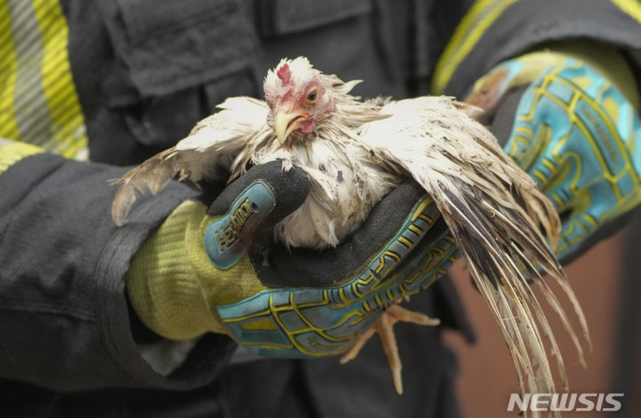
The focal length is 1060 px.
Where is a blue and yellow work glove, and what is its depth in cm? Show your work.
Pixel: (280, 279)
Edge pixels: (127, 281), (452, 253)
Size in pixels = √((452 - 127)² + (281 - 253)²) = 326 px
Actual size ≈ 21.0 cm
Distance = focal length × actual size / size in pixels = 1060 × 21.0 / 326 = 68.3 cm
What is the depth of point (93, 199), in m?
0.751
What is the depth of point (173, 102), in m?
0.847
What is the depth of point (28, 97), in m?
0.822
